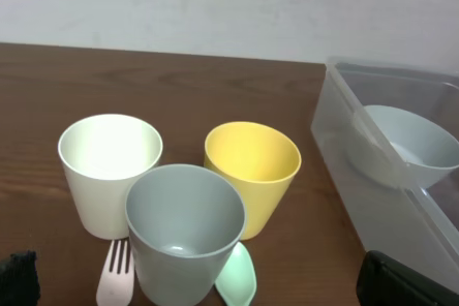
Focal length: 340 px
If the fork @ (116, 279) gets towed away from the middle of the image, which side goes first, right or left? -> Left
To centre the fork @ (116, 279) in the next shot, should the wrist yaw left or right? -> Left
